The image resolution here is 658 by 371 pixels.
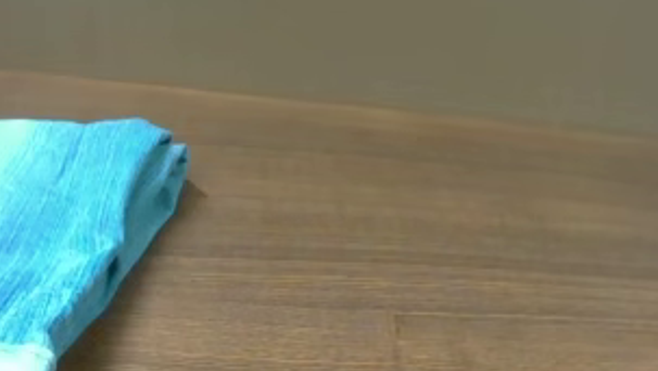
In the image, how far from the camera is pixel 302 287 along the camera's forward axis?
15.60 inches

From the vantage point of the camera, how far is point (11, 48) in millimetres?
597

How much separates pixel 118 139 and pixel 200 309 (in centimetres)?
12.4

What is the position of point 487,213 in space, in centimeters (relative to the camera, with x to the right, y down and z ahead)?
(11.1, 2.0, 49.1)

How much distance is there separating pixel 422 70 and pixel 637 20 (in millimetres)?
189

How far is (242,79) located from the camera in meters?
0.62

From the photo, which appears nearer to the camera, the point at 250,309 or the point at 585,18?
the point at 250,309

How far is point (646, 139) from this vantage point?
2.111 feet

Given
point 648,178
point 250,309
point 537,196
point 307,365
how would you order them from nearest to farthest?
point 307,365 → point 250,309 → point 537,196 → point 648,178

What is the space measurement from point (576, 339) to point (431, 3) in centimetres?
31.4

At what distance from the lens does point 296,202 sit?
473 millimetres

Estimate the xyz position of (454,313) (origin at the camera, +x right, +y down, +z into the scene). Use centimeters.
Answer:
(7.1, 7.2, 39.4)

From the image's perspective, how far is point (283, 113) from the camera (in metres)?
0.59

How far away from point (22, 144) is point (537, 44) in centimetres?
41.7

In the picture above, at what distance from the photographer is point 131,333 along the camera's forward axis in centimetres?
34.9

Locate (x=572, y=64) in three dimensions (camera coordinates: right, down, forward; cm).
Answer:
(21.5, -10.8, 61.7)

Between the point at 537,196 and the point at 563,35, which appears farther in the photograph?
the point at 563,35

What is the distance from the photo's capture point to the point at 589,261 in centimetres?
45.5

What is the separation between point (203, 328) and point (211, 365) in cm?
2.6

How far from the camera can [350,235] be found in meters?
0.45

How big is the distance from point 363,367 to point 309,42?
33.2 centimetres

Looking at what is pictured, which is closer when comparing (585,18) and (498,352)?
(498,352)

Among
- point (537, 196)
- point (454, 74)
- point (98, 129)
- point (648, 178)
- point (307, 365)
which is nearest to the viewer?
point (307, 365)
